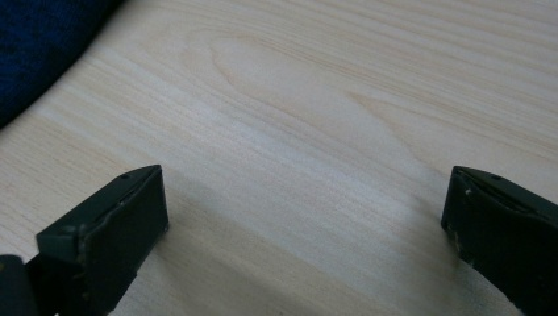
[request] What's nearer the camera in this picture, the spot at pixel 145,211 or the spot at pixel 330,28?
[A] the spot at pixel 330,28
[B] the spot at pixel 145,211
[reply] B
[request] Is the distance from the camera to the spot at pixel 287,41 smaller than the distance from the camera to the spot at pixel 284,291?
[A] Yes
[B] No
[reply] B
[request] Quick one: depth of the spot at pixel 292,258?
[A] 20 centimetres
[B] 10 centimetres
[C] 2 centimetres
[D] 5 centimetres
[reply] B
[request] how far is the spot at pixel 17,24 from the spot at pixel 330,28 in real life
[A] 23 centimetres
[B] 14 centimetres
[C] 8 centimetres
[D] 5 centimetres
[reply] B
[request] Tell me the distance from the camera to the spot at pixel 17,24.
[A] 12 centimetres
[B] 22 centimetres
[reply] A
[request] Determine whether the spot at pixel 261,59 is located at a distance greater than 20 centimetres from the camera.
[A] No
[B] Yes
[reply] A
